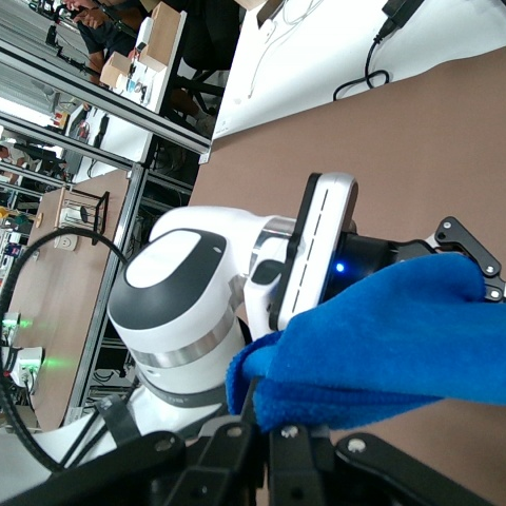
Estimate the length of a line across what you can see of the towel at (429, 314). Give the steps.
Real size ~ 6.3 cm
Edge pixels: (428, 256), (432, 403)
Apparent size = sqrt((432 - 428)**2 + (403 - 256)**2) = 147 px
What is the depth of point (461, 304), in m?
0.17
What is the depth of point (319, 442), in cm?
12.2
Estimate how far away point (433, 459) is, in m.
0.48
